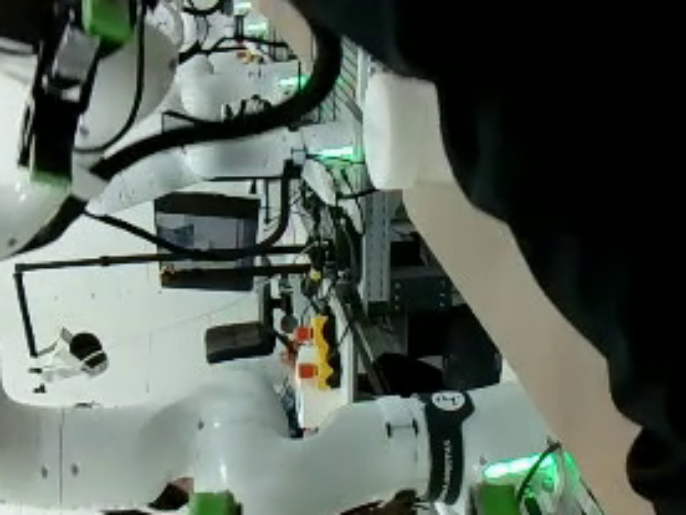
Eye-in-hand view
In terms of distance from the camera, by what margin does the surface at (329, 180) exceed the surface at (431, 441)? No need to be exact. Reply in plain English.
It's 1.1 meters deeper.
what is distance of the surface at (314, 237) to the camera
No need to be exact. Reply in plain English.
Roughly 2.5 meters.
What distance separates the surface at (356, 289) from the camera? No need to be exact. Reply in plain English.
Somewhere near 2.2 meters.
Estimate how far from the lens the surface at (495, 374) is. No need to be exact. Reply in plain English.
Roughly 2.5 meters.
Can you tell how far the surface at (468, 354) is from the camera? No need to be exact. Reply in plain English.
It's about 2.5 meters away.
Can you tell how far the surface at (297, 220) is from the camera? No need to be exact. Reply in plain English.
Approximately 2.7 meters.
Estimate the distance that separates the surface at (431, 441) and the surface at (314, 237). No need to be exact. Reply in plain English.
Just about 1.6 meters.
